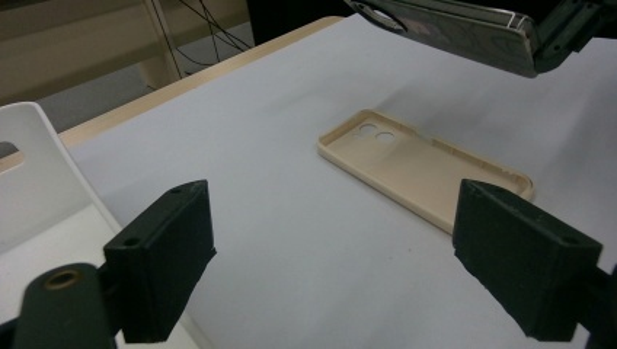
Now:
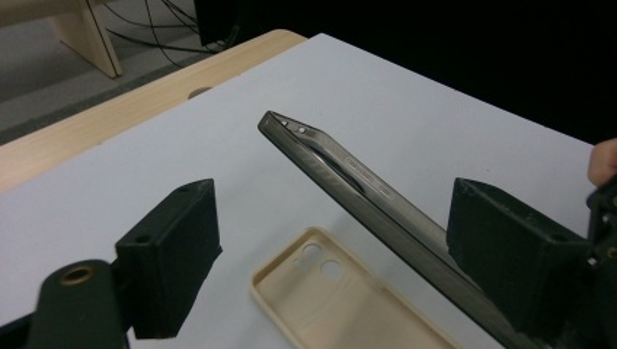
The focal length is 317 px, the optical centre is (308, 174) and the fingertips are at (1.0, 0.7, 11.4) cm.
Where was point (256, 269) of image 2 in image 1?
[321, 134]
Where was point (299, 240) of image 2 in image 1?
[356, 118]
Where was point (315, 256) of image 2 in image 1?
[370, 131]
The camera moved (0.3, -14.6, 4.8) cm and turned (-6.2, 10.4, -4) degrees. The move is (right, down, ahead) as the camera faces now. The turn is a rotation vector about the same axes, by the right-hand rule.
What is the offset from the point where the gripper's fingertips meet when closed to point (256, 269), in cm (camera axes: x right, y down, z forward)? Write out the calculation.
In image 1: (321, 134)
Lens distortion: small
With the camera's turn undone = (321, 134) rotated by (6.2, -10.4, 4) degrees = (267, 97)
Shift in y = 97 - 269 = -172 px
Pixels from centre = 97 - 174 = -77 px
Depth = (focal length * move down - pixels from centre * move ahead) / shift = (317 * (-14.6) - (-77) * 4.8) / (-172) = (-4628.2 - (-369.6)) / (-172) = -4258.6 / (-172) = 24.8 cm
Right of the camera = (x - centre x) * depth / focal length = (256 - 308) * 24.8 / 317 = -4.1 cm
Down from the camera = (y - centre y) * depth / focal length = (269 - 174) * 24.8 / 317 = 7.4 cm
Offset = (right, down, depth) - fingertips = (-4.1, 7.4, 24.8) - (1.0, 0.7, 11.4) = (-5.1, 6.7, 13.4) cm
Would the fingertips close on that exact spot? no
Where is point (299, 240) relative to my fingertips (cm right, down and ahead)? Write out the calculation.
In image 1: (356, 118)
Lens distortion: small
With the camera's turn undone = (356, 118) rotated by (6.2, -10.4, 4) degrees = (304, 84)
Shift in y = 84 - 240 = -156 px
Pixels from centre = 84 - 174 = -90 px
Depth = (focal length * move down - pixels from centre * move ahead) / shift = (317 * (-14.6) - (-90) * 4.8) / (-156) = (-4628.2 - (-432)) / (-156) = -4196.2 / (-156) = 26.9 cm
Right of the camera = (x - centre x) * depth / focal length = (299 - 308) * 26.9 / 317 = -0.8 cm
Down from the camera = (y - centre y) * depth / focal length = (240 - 174) * 26.9 / 317 = 5.6 cm
Offset = (right, down, depth) - fingertips = (-0.8, 5.6, 26.9) - (1.0, 0.7, 11.4) = (-1.8, 4.9, 15.5) cm
Would the fingertips close on that exact spot? no
